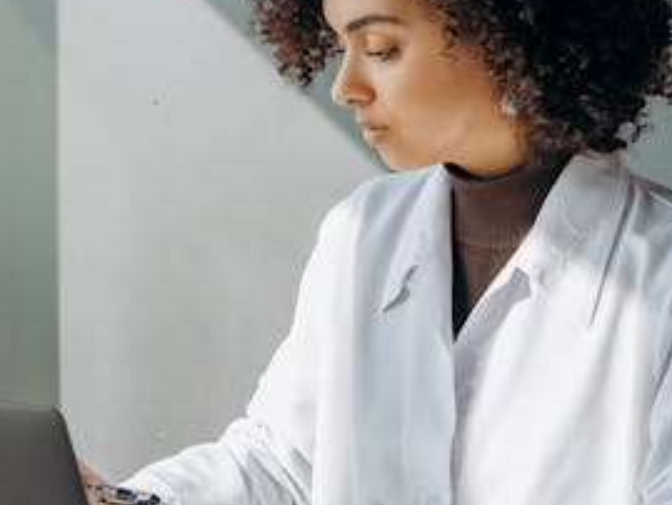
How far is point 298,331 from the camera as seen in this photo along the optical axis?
91.1 inches

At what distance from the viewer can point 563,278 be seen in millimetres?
2086

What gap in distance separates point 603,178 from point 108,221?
8.01ft

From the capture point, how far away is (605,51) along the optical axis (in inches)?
81.9

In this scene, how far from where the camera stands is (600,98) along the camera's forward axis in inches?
81.4

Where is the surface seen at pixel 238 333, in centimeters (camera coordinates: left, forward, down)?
(19, 426, 16)

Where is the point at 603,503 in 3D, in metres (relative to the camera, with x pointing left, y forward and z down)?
(-0.25, 2.08, 0.24)

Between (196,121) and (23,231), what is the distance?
0.57m

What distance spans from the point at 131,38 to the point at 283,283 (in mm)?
627

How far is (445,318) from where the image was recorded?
2.14 m

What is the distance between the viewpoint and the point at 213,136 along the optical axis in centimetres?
424

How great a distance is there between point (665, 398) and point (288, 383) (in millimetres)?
483

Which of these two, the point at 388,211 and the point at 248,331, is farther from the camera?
the point at 248,331

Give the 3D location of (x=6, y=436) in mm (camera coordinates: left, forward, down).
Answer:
(223, 1442, 125)

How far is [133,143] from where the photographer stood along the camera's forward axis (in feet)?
14.4

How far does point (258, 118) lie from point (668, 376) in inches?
88.7

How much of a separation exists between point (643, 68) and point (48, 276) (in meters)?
2.63

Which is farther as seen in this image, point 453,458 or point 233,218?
point 233,218

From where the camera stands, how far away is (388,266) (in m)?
2.27

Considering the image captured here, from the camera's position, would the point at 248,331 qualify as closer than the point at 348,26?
No

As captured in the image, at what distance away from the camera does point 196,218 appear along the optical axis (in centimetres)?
429
